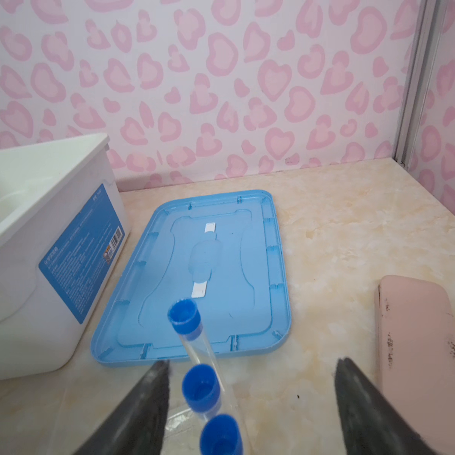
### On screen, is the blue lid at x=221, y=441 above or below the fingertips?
In the shot, the blue lid at x=221, y=441 is below the fingertips.

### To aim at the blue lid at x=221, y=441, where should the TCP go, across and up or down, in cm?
Shift 1.1 centimetres to the left and 2.6 centimetres down.

